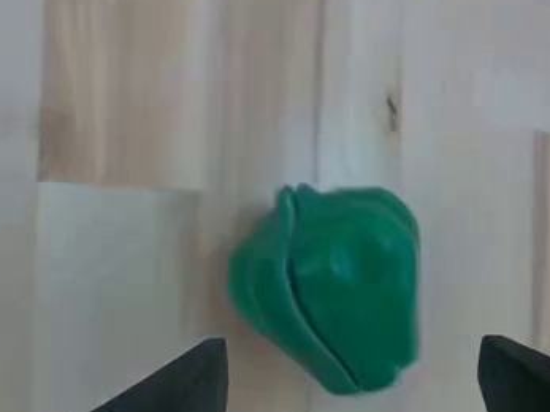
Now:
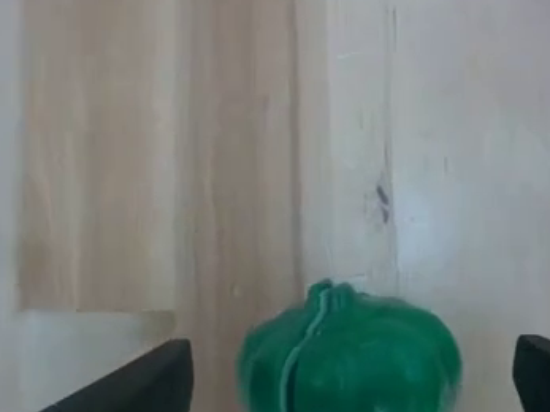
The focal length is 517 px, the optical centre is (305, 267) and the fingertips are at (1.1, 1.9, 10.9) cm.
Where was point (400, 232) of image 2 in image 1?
[404, 139]
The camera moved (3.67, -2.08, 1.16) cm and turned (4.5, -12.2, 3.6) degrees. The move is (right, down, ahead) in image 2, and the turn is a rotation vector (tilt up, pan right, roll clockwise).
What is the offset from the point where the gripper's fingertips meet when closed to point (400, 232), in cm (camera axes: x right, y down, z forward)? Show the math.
Match in image 1: (404, 139)
Lens distortion: small
With the camera's turn undone = (404, 139) rotated by (-4.5, 12.2, -3.6) degrees = (514, 165)
Shift in x = 514 - 400 = 114 px
Pixels from centre = 514 - 305 = 209 px
Depth = (focal length * move right - pixels from centre * move ahead) / shift = (517 * 3.67 - 209 * 1.16) / 114 = (1897.39 - 242.44) / 114 = 1654.95 / 114 = 14.5 cm
Right of the camera = (x - centre x) * depth / focal length = (400 - 305) * 14.5 / 517 = 2.7 cm
Down from the camera = (y - centre y) * depth / focal length = (232 - 267) * 14.5 / 517 = -1.0 cm
Offset = (right, down, depth) - fingertips = (2.7, -1.0, 14.5) - (1.1, 1.9, 10.9) = (1.6, -2.9, 3.6) cm
Between the fingers? no
